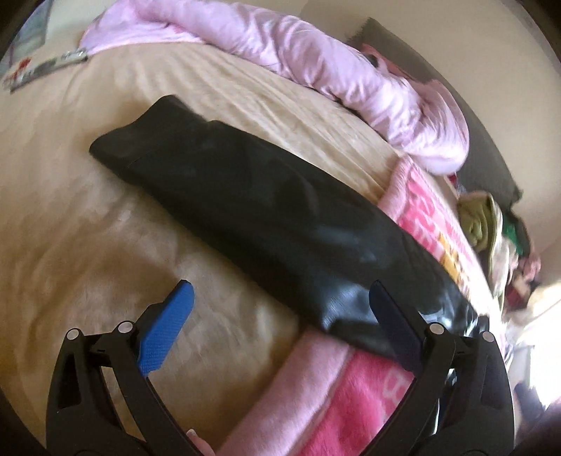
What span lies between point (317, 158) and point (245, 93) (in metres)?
0.15

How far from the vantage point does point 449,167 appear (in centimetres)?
68.4

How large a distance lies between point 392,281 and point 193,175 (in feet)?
0.58

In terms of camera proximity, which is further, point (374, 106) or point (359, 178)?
point (374, 106)

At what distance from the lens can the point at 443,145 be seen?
552 mm

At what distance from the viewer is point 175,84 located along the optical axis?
21.4 cm

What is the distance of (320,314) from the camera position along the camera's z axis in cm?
12.9

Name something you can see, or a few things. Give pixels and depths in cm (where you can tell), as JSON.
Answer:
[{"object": "beige bedspread", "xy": [70, 210]}, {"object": "outstretched sleeve", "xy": [228, 189], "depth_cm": 13.6}]

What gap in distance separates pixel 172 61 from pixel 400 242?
1.354 ft

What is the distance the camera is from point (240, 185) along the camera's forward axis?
0.463ft

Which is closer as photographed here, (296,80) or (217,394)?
(217,394)

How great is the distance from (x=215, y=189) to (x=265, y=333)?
0.10m

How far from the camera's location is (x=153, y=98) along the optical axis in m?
0.18

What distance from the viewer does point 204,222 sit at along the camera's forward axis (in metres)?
0.13

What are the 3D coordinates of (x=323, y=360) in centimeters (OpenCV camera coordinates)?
(2.9, 9.0, 12.1)

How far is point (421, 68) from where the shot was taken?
1160 mm

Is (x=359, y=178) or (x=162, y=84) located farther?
(x=359, y=178)

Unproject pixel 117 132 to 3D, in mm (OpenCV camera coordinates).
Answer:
(-129, -73, 124)
